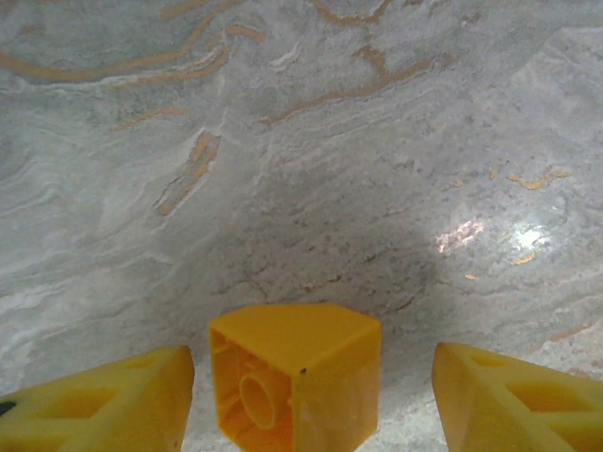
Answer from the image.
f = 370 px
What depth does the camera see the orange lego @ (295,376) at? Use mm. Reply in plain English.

The camera depth at the orange lego @ (295,376) is 70 millimeters.

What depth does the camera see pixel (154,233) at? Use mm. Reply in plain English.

The camera depth at pixel (154,233) is 93 millimeters.

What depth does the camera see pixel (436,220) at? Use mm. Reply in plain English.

The camera depth at pixel (436,220) is 97 millimeters.

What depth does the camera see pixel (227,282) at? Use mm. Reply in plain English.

The camera depth at pixel (227,282) is 98 millimeters.

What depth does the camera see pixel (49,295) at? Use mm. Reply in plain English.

The camera depth at pixel (49,295) is 96 millimeters.

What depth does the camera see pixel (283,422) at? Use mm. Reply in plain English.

The camera depth at pixel (283,422) is 86 millimeters.

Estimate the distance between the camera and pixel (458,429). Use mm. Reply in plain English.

Pixel (458,429) is at a depth of 78 millimeters.

